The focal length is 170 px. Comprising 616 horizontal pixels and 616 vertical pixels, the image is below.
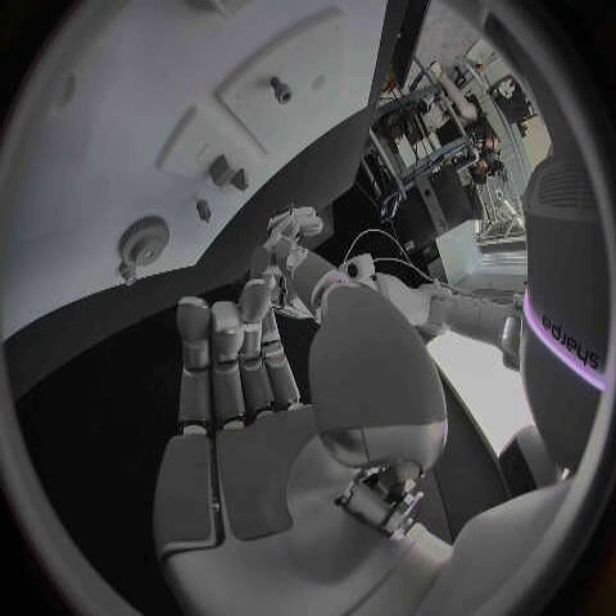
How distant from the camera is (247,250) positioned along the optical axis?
1.592 ft

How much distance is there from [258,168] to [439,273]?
3429 mm

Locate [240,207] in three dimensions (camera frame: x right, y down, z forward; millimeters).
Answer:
(-106, -136, 260)

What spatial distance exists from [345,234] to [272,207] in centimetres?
264.3

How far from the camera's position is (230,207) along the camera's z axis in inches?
9.43

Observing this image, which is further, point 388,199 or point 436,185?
point 388,199

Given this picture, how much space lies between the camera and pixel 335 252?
282.7 cm

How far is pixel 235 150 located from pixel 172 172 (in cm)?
6.6

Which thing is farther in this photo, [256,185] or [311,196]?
[311,196]

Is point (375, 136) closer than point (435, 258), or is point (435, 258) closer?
point (375, 136)

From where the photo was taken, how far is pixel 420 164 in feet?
2.501

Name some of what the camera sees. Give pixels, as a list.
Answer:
- board (116,90)
- peg (280,90)

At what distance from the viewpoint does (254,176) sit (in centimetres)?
20.9

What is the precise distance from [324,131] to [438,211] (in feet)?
3.392

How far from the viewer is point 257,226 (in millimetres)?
384

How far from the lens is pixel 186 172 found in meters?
0.121

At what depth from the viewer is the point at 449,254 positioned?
236.9 cm

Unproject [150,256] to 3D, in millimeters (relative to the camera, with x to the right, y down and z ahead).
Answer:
(-176, -48, 148)
